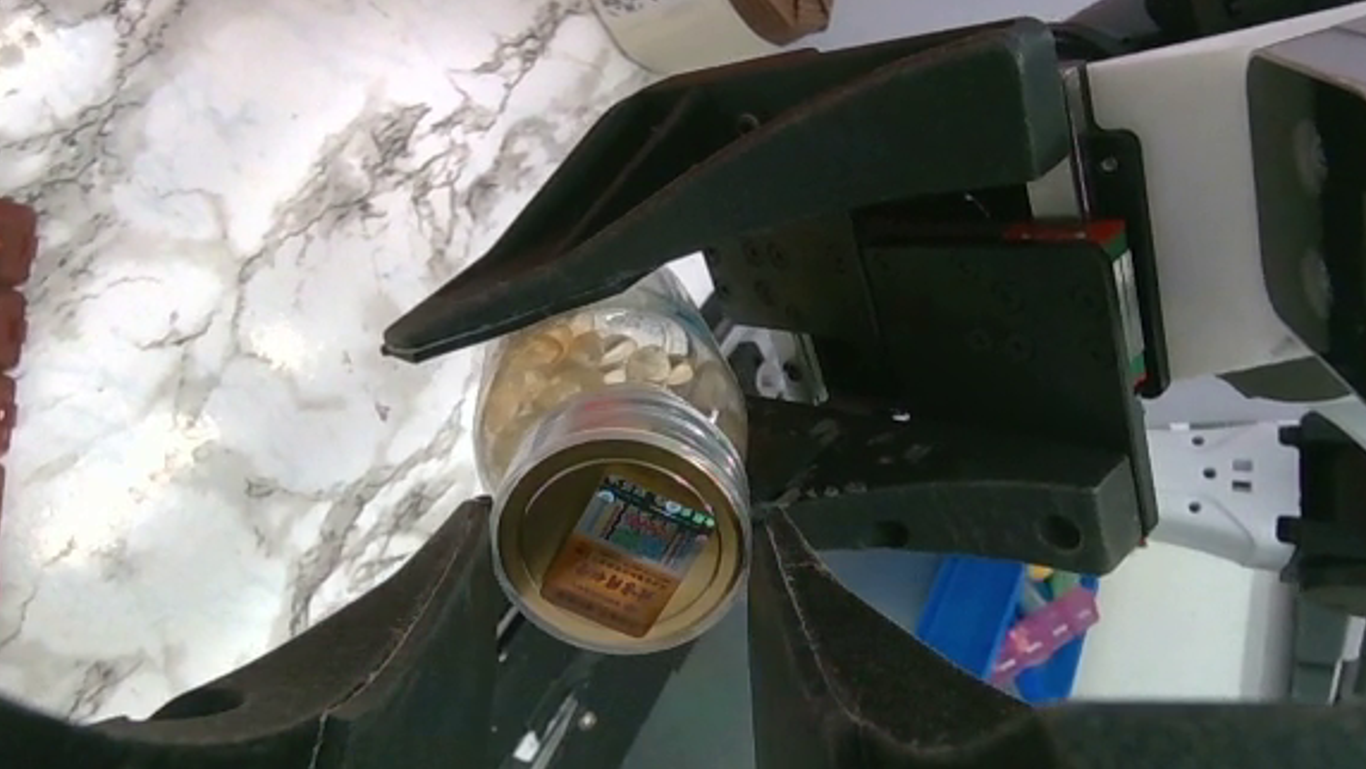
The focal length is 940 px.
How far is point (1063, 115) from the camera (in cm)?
13.8
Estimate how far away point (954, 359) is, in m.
0.18
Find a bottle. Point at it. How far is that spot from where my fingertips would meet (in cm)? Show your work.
Where the fingertips would meet: pixel (627, 521), depth ≈ 14.9 cm
Bottle: pixel (610, 414), depth ≈ 13.6 cm
Forward = object depth - fingertip depth = 13.6 - 14.9 = -1.3 cm
Right of the fingertips ≈ -0.2 cm
Down from the fingertips ≈ -1.7 cm
Straight-line distance = sqrt(forward^2 + right^2 + down^2) = sqrt((-1.3)^2 + (-0.2)^2 + (-1.7)^2) = 2.1 cm
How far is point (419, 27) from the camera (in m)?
0.46
